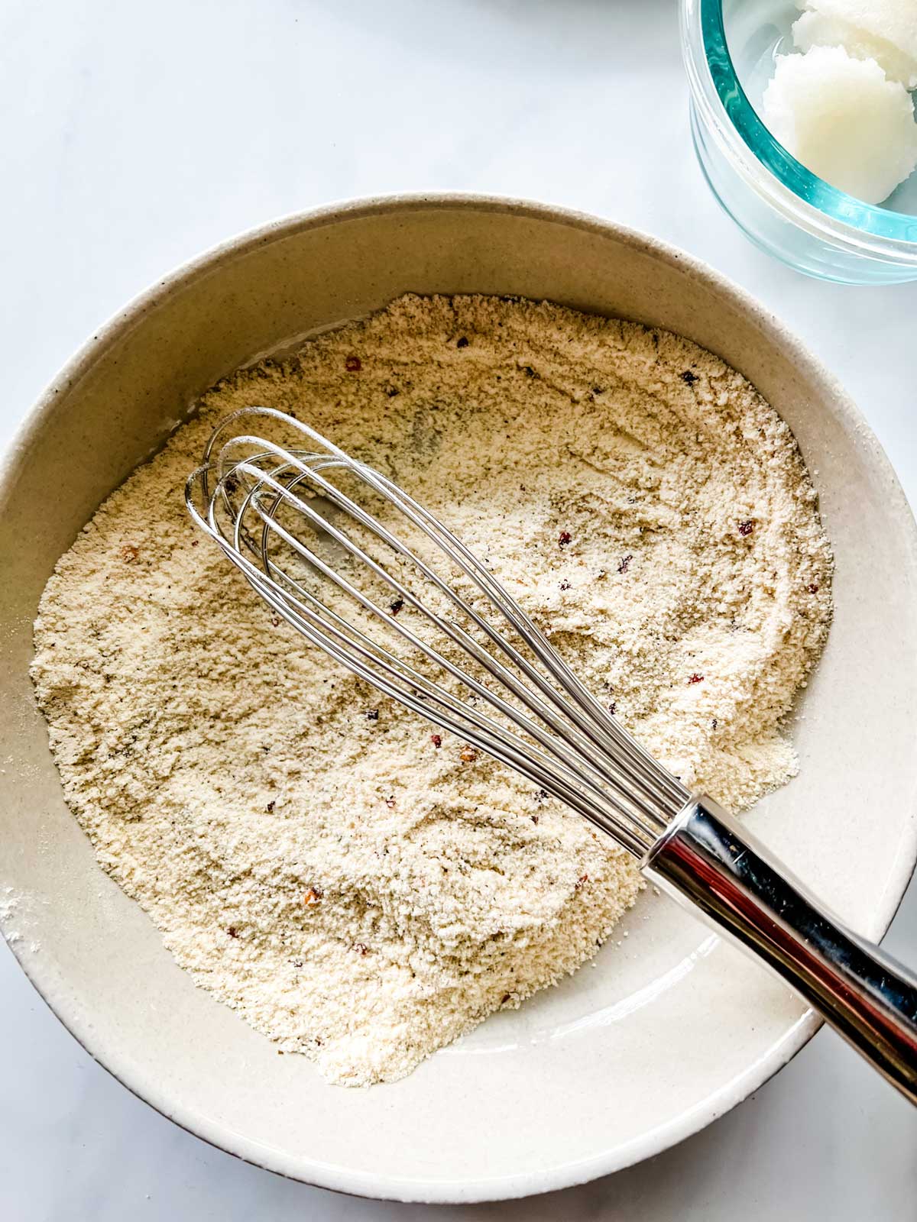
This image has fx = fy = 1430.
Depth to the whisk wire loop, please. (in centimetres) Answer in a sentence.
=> The whisk wire loop appears at a camera distance of 33.3 cm.
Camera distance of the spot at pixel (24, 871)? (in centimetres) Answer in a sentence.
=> The spot at pixel (24, 871) appears at a camera distance of 34.8 cm.
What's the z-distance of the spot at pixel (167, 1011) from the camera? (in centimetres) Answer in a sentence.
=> The camera's distance to the spot at pixel (167, 1011) comes out to 35.4 cm.
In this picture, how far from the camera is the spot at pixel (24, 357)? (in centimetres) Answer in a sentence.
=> Seen from the camera, the spot at pixel (24, 357) lies at a depth of 39.5 cm.
